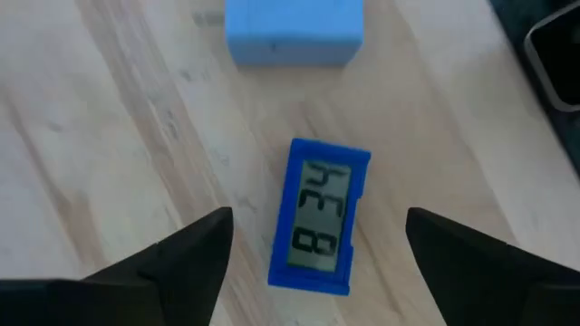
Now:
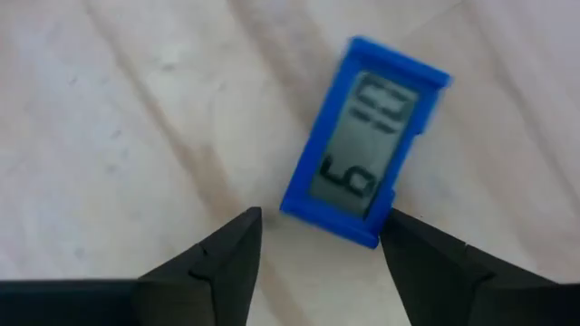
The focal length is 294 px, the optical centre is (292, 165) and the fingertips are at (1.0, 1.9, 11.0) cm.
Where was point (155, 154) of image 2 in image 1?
[34, 202]
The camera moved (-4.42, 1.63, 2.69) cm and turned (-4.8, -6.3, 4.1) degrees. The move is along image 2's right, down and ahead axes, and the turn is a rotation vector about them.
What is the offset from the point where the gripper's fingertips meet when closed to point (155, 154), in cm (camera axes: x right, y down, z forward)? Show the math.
Same point in image 1: (34, 202)
Lens distortion: small
Without the rotation = (34, 202) rotated by (4.8, 6.3, -4.1) degrees = (90, 191)
Disparity in x = 90 - 155 = -65 px
Pixels from centre = 90 - 292 = -202 px
Depth = (focal length * move right - pixels from centre * move ahead) / disparity = (294 * (-4.42) - (-202) * 2.69) / (-65) = (-1299.48 - (-543.38)) / (-65) = -756.1 / (-65) = 11.6 cm
Right of the camera = (x - centre x) * depth / focal length = (155 - 292) * 11.6 / 294 = -5.4 cm
Down from the camera = (y - centre y) * depth / focal length = (154 - 165) * 11.6 / 294 = -0.4 cm
From the fingertips = (right, down, depth) - fingertips = (-5.4, -0.4, 11.6) - (1.0, 1.9, 11.0) = (-6.4, -2.3, 0.6) cm
Would closing now pinch that exact spot? no
